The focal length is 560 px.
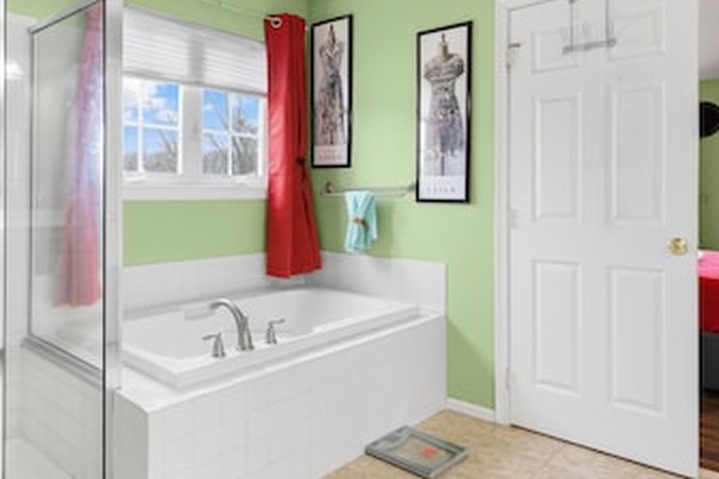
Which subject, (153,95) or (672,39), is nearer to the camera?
(672,39)

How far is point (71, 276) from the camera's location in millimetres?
1941

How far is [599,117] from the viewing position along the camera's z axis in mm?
2558

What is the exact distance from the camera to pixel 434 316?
10.1 feet

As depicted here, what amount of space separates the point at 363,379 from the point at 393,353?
0.24 meters

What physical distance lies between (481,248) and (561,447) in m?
0.96

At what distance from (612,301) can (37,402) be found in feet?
7.62

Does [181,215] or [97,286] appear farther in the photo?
[181,215]

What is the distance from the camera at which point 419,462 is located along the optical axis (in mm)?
2510

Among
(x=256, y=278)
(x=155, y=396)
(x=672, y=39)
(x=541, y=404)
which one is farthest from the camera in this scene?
(x=256, y=278)

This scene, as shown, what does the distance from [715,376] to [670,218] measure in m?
1.42

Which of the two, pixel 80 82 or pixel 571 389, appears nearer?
pixel 80 82

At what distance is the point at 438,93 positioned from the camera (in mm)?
3025

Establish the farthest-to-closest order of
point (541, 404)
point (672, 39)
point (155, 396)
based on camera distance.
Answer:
point (541, 404)
point (672, 39)
point (155, 396)

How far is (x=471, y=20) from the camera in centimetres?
289

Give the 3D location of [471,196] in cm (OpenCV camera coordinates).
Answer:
(56, -23, 297)

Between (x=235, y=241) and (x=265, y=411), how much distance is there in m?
1.35

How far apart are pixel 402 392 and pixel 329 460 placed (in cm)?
56

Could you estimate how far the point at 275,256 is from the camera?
3376 millimetres

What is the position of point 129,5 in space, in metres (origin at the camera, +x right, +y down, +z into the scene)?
(-1.15, -1.17, 2.61)

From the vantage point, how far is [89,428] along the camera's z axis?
194cm

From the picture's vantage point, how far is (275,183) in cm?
335

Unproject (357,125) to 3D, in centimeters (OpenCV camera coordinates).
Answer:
(-3, -70, 340)
